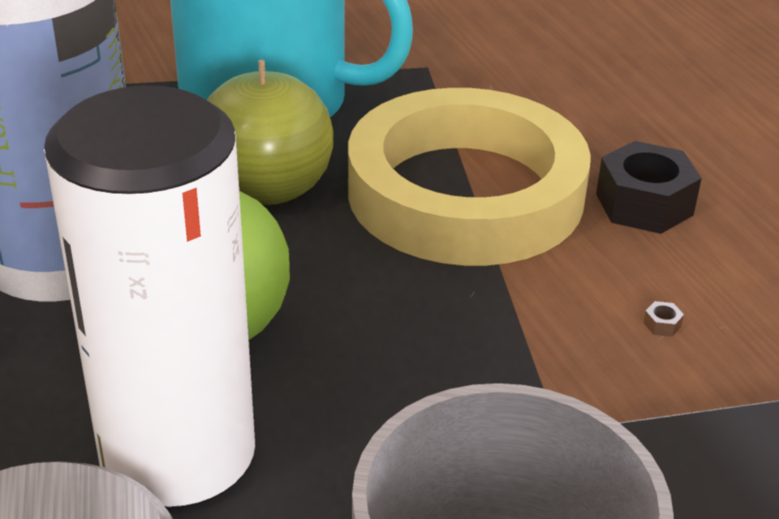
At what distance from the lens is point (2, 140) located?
444 mm

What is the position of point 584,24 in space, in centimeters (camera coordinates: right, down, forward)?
(11.0, -13.3, 69.2)

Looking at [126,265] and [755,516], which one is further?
[755,516]

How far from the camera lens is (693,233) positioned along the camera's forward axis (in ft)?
1.762

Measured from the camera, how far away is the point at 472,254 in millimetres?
511

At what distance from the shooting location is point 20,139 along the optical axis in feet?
1.454

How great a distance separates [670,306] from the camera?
486mm

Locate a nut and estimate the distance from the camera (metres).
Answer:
(664, 313), 0.489 metres

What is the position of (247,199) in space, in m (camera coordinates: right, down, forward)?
(-0.052, -0.022, 0.453)

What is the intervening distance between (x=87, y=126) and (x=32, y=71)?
3.88 inches

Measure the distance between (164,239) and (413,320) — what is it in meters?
0.168

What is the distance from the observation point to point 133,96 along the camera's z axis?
35.6 centimetres

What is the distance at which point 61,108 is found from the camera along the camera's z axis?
1.446ft

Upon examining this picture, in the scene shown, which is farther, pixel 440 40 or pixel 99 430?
pixel 440 40

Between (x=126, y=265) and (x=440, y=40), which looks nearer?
(x=126, y=265)

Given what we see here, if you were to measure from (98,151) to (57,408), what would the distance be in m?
0.144

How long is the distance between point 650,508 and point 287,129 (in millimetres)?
278

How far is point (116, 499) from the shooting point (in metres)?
0.364
